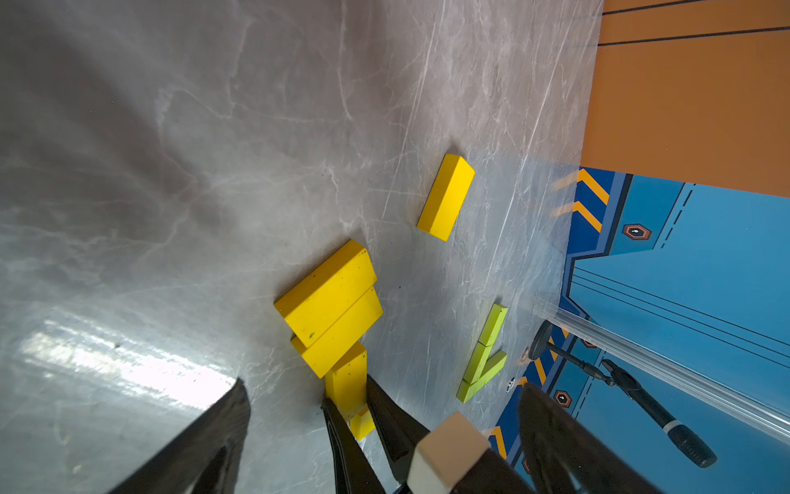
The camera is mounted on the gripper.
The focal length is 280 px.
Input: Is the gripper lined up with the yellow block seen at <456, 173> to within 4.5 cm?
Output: No
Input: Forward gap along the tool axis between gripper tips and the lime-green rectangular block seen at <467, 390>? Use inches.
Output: 8.7 in
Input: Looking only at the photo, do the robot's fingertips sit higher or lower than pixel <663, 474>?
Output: Higher
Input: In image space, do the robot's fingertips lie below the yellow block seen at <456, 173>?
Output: Yes
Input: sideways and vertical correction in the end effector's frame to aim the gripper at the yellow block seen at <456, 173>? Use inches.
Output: 2.2 in right, then 1.4 in up
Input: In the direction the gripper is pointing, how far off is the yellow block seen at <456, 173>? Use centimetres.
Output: 15.2 cm
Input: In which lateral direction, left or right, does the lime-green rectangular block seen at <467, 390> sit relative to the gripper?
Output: Right
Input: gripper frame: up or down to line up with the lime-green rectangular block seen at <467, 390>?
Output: Down
